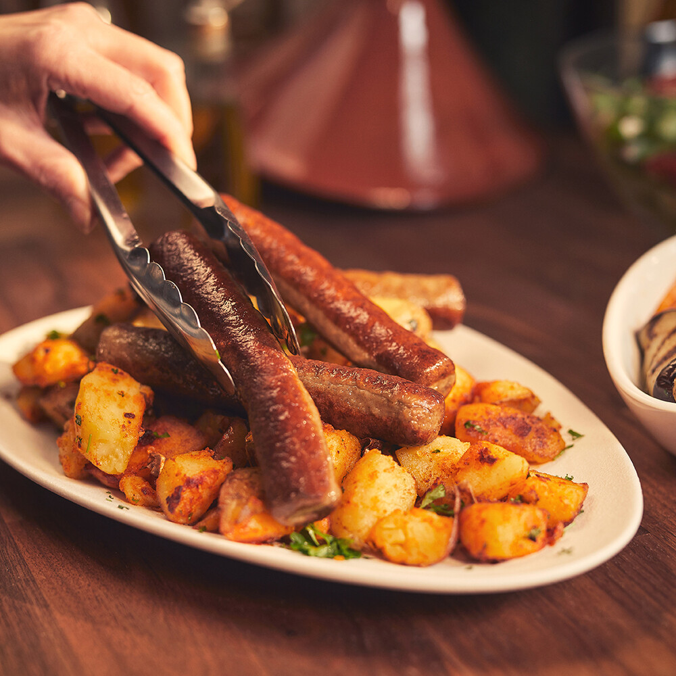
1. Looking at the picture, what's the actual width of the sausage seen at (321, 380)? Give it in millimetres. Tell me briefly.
Somewhere near 28 millimeters.
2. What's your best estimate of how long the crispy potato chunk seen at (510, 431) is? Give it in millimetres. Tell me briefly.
I'd put the crispy potato chunk seen at (510, 431) at 47 millimeters.
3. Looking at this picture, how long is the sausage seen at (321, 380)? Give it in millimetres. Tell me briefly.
I make the sausage seen at (321, 380) about 142 millimeters.
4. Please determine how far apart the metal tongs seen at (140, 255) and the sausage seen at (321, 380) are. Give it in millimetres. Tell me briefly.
roughly 95 millimeters
